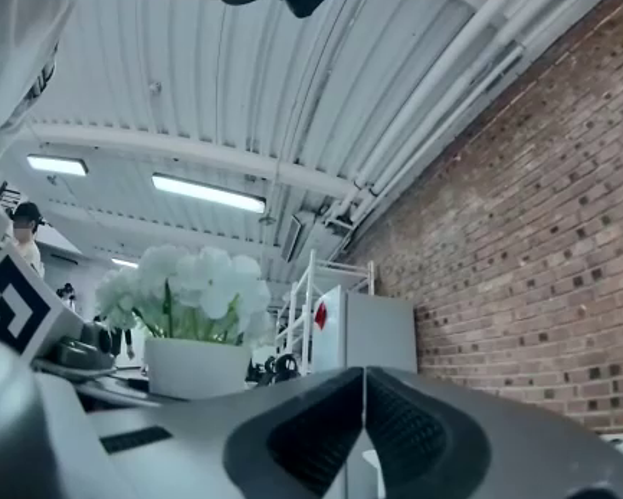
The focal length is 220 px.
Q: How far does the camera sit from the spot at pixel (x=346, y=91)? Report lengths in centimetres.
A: 145 cm
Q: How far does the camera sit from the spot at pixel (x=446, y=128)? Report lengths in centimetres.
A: 114 cm
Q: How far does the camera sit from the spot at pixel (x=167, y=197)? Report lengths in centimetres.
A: 293 cm
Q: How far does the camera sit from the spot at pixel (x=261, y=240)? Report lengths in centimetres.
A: 373 cm
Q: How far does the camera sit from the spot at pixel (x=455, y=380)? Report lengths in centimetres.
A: 87 cm
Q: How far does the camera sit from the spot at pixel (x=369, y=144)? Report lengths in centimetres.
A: 184 cm
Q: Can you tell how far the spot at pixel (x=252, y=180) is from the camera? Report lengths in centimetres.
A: 247 cm
